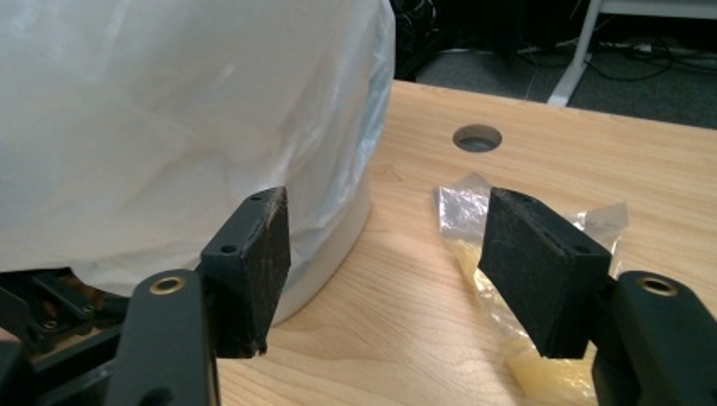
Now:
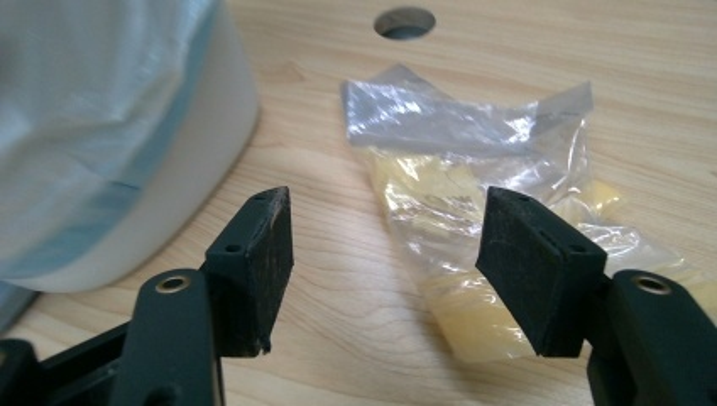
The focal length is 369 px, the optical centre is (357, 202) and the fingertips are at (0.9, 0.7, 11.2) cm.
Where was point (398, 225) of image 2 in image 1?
[484, 301]
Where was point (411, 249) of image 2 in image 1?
[494, 318]
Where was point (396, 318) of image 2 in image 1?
[480, 368]
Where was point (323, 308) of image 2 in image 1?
[427, 356]
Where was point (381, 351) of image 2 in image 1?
[470, 390]
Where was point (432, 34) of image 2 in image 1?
[499, 149]
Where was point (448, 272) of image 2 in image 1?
[522, 337]
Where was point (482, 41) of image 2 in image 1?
[540, 157]
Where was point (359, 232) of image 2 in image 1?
[451, 303]
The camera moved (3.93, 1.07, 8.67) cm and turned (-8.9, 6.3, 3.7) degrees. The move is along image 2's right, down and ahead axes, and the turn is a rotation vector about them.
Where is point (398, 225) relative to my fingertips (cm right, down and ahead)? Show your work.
Match in image 1: (484, 301)
Lens distortion: small
Without the rotation = (484, 301) rotated by (8.9, -6.3, -3.7) degrees = (441, 233)
Shift in x = 441 − 398 = 43 px
Pixels from centre = 441 − 357 = 84 px
Depth = (focal length × move right − pixels from centre × move ahead) ÷ shift = (369 × 3.93 − 84 × 8.67) ÷ 43 = (1450.17 − 728.28) ÷ 43 = 721.89 ÷ 43 = 16.8 cm
Right of the camera = (x − centre x) × depth ÷ focal length = (398 − 357) × 16.8 ÷ 369 = 1.9 cm
Down from the camera = (y − centre y) × depth ÷ focal length = (225 − 202) × 16.8 ÷ 369 = 1.0 cm
From the fingertips = (right, down, depth) − fingertips = (1.9, 1.0, 16.8) − (0.9, 0.7, 11.2) = (1.0, 0.3, 5.6) cm
If I closed now, would that point be between the fingertips? no
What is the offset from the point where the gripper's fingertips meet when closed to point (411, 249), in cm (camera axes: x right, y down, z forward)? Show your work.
Match in image 1: (494, 318)
Lens distortion: small
Without the rotation = (494, 318) rotated by (8.9, -6.3, -3.7) degrees = (451, 248)
Shift in x = 451 − 411 = 40 px
Pixels from centre = 451 − 357 = 94 px
Depth = (focal length × move right − pixels from centre × move ahead) ÷ shift = (369 × 3.93 − 94 × 8.67) ÷ 40 = (1450.17 − 814.98) ÷ 40 = 635.19 ÷ 40 = 15.9 cm
Right of the camera = (x − centre x) × depth ÷ focal length = (411 − 357) × 15.9 ÷ 369 = 2.3 cm
Down from the camera = (y − centre y) × depth ÷ focal length = (249 − 202) × 15.9 ÷ 369 = 2.0 cm
From the fingertips = (right, down, depth) − fingertips = (2.3, 2.0, 15.9) − (0.9, 0.7, 11.2) = (1.4, 1.3, 4.7) cm
If I closed now, would that point be between the fingertips? no
